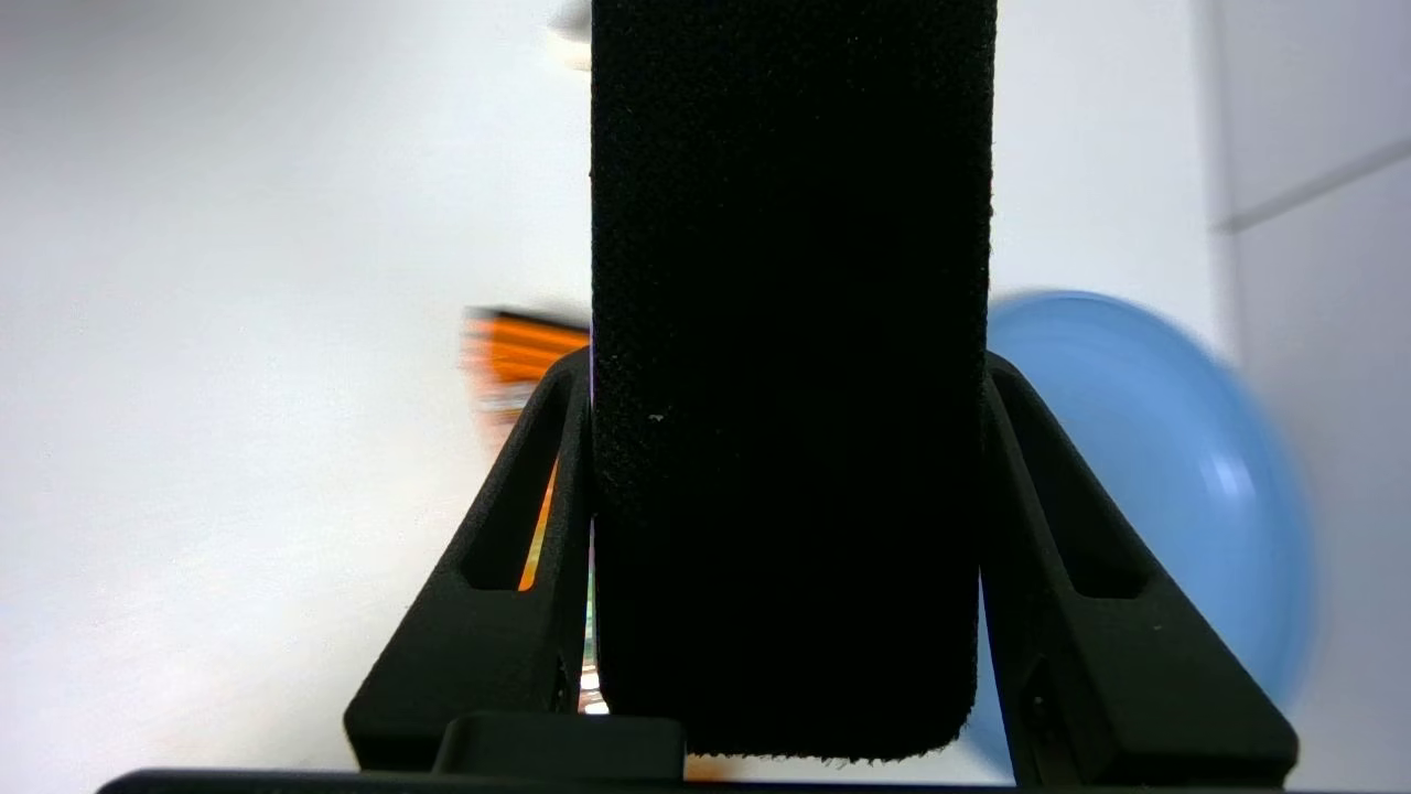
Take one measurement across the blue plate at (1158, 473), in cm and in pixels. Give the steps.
Physical size: about 17.7 cm
Opposite edges: (1057, 293), (1308, 609)
Size in the image = sqrt((1308 - 1057)^2 + (609 - 293)^2) = 404 px
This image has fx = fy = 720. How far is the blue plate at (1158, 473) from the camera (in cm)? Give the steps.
Distance from the camera = focal length * physical size / size in the image = 720 * 17.7 / 404 = 31.5 cm
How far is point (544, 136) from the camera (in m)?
0.287
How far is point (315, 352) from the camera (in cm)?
24.7
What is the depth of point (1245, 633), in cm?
31.1
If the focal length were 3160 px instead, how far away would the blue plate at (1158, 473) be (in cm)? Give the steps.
Distance from the camera = focal length * physical size / size in the image = 3160 * 17.7 / 404 = 138.4 cm
